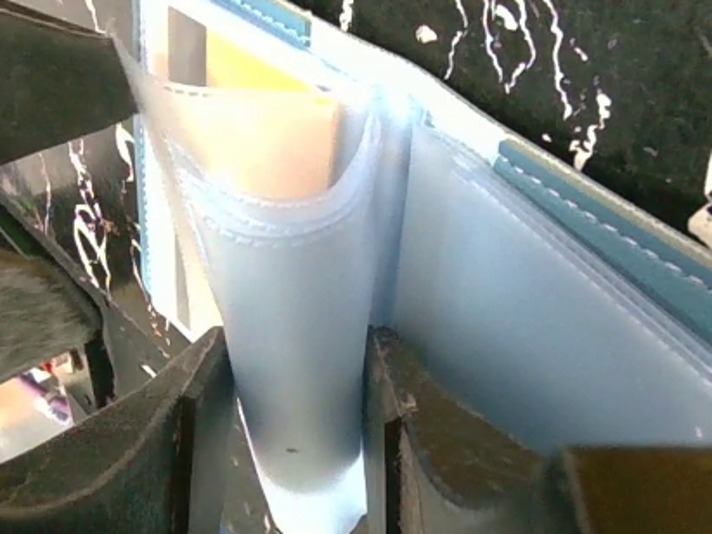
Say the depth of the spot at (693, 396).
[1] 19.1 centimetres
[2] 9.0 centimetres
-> [2]
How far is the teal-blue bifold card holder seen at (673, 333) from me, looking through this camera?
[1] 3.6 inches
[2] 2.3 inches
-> [1]
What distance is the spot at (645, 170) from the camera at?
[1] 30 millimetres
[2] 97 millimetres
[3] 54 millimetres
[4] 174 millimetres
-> [2]
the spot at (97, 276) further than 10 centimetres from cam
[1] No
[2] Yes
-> [2]
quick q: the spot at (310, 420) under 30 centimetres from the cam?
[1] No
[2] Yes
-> [2]
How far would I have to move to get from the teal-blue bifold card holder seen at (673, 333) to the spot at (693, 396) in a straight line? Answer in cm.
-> 0.8 centimetres
